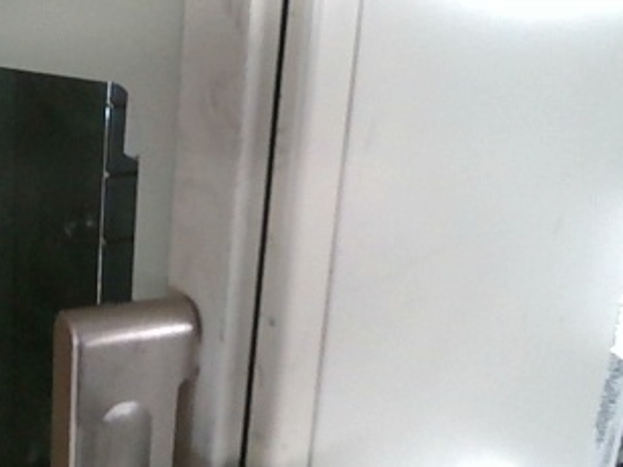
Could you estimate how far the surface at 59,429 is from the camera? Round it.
14 cm
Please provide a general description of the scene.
The view is a close-up of a large, pale, smooth panel beside a pale vertical frame, with a thin dark seam running along the frame. At the lower left is a metallic piece with rounded edges and an oval recess, and behind it stands a dark, flat object with a notched edge.
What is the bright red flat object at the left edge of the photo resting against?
The flat object there is nearly black, not red.
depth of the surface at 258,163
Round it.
15 cm
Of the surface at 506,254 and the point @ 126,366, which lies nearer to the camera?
The point @ 126,366
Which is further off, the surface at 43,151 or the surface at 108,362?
The surface at 43,151
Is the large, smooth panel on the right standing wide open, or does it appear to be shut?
It appears to be shut.
